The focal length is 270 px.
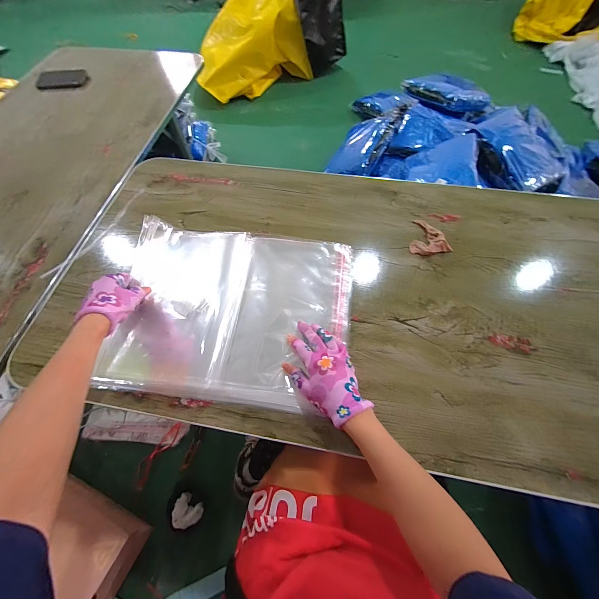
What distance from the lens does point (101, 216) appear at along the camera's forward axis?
24.49 inches

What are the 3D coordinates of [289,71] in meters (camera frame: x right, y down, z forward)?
(-0.065, -1.500, 1.755)

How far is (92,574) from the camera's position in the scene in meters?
0.575

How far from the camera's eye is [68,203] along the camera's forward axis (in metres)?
0.644

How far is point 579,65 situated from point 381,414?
9.089ft

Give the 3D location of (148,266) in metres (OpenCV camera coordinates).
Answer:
(-0.290, -0.063, 0.513)

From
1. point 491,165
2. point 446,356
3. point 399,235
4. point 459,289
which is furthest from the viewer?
point 491,165

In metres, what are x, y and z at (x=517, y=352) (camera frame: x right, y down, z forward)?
(0.369, 0.089, 0.452)

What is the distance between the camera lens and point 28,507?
0.246 metres

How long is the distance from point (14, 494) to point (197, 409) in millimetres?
207

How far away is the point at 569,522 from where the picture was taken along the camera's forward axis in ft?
2.038

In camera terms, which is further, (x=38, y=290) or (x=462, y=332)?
(x=38, y=290)

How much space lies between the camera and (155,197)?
645 millimetres

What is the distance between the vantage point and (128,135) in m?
0.761

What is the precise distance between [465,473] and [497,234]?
468 millimetres

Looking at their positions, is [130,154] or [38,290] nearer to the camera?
[38,290]

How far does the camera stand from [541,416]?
409 mm

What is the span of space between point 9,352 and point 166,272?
0.308 meters

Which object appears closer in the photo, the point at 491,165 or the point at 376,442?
the point at 376,442

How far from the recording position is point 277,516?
1.304ft

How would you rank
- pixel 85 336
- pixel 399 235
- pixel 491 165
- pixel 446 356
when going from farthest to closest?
1. pixel 491 165
2. pixel 399 235
3. pixel 446 356
4. pixel 85 336

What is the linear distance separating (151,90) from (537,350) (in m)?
1.306

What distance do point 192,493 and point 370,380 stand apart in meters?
0.671
